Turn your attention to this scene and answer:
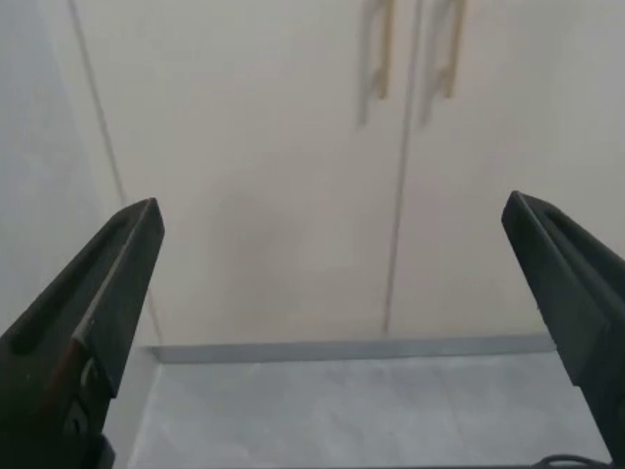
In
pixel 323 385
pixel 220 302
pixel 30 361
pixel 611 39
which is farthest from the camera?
pixel 323 385

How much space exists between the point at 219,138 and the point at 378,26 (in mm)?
239

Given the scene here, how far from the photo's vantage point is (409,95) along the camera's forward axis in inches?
23.02

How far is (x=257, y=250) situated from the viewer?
70.5 centimetres

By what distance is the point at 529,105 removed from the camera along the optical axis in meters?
0.602

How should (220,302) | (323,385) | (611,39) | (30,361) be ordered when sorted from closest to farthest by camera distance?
(30,361) < (611,39) < (220,302) < (323,385)

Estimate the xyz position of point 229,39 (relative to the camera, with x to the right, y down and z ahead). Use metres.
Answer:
(-0.098, -0.228, 0.536)

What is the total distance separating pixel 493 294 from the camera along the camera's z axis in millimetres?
785

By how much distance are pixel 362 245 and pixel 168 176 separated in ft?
0.989

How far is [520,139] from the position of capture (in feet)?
2.060

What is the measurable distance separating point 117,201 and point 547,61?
594mm

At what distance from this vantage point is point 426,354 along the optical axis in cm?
91.6

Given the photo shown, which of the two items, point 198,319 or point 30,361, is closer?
point 30,361

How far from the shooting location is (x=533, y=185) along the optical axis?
67.0 cm

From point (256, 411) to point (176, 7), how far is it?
0.654 metres

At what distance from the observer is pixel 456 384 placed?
878 mm

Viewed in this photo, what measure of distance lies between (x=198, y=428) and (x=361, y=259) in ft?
1.349

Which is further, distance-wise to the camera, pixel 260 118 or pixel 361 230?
pixel 361 230

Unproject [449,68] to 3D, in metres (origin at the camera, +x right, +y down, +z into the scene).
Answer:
(0.161, -0.196, 0.554)

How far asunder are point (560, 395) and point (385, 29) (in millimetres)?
727

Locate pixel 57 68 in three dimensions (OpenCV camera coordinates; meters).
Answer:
(-0.308, -0.199, 0.545)

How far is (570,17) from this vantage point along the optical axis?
545mm

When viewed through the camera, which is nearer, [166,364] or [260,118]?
[260,118]
